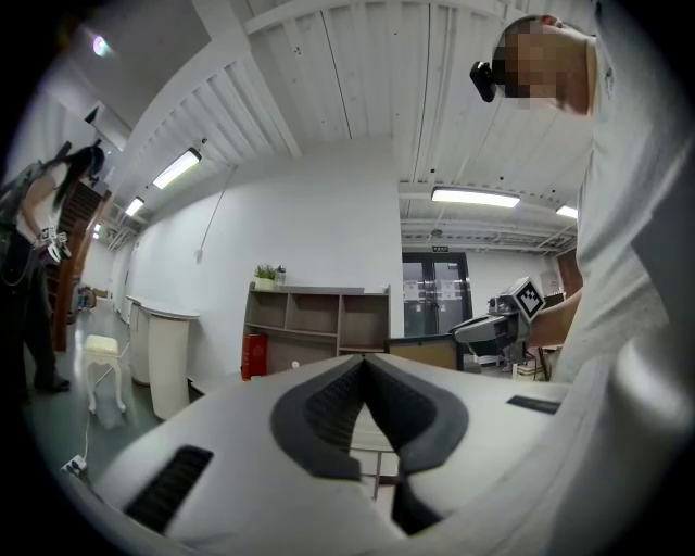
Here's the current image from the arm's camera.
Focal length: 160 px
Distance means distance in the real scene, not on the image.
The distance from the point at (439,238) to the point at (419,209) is 45.3 inches.
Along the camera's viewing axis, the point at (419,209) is 98.1 inches out.
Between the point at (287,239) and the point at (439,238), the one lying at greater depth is the point at (439,238).
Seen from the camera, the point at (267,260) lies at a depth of 44.4 inches.
